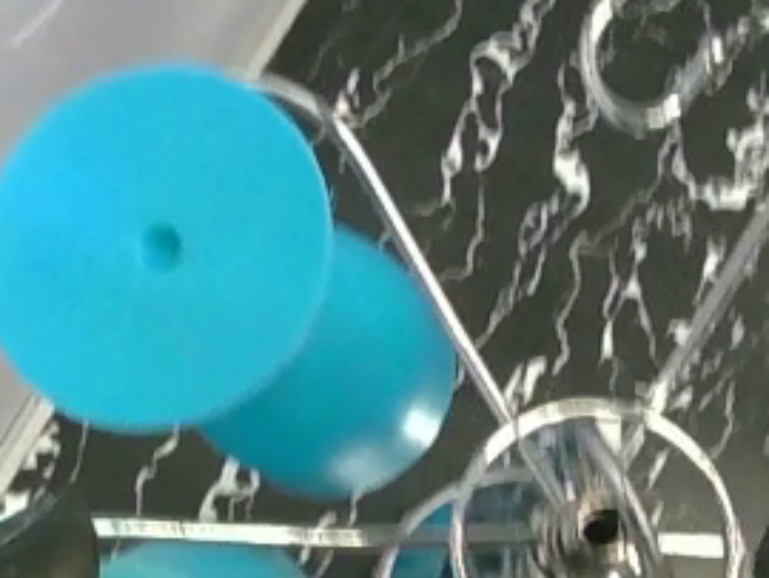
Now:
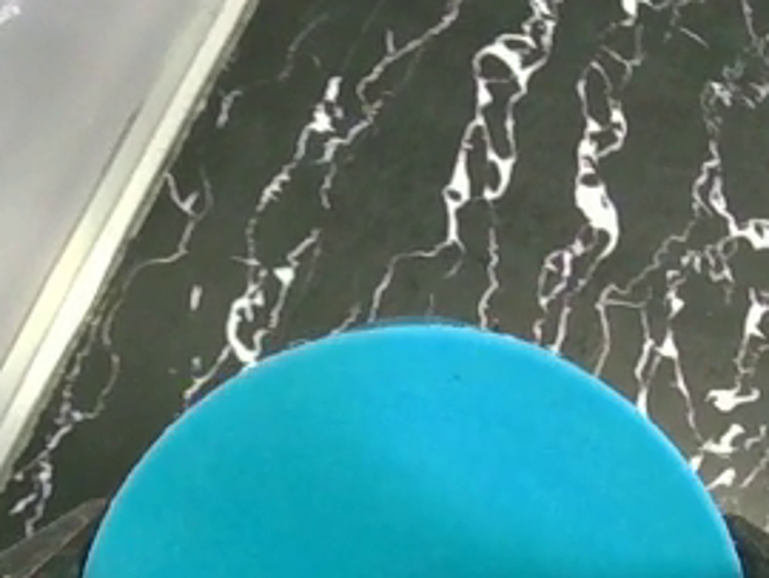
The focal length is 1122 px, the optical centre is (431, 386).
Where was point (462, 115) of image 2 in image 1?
[459, 101]
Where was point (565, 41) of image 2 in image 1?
[547, 43]
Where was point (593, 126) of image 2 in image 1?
[570, 110]
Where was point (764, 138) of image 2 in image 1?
[722, 118]
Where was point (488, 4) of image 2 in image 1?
[483, 15]
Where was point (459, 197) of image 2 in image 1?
[454, 167]
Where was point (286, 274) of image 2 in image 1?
hidden
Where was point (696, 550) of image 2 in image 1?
moved
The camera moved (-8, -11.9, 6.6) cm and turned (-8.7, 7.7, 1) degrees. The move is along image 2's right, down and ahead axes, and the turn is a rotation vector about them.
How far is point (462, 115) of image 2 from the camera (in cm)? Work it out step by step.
In image 1: (459, 101)
Lens distortion: small
Corrected for the turn = (459, 101) rotated by (8.7, -7.7, -1) degrees = (298, -91)
Disparity in y = -91 − 115 = -206 px
Pixels from centre = -91 − 386 = -477 px
Depth = (focal length × move down − pixels from centre × move ahead) ÷ disparity = (1122 × (-11.9) − (-477) × 6.6) ÷ (-206) = (-13351.8 − (-3148.2)) ÷ (-206) = -10203.6 ÷ (-206) = 49.5 cm
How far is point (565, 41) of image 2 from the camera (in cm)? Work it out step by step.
In image 1: (547, 43)
Lens distortion: small
Corrected for the turn = (547, 43) rotated by (8.7, -7.7, -1) degrees = (390, -153)
Disparity in y = -153 − 41 = -194 px
Pixels from centre = -153 − 386 = -539 px
Depth = (focal length × move down − pixels from centre × move ahead) ÷ disparity = (1122 × (-11.9) − (-539) × 6.6) ÷ (-194) = (-13351.8 − (-3557.4)) ÷ (-194) = -9794.4 ÷ (-194) = 50.5 cm
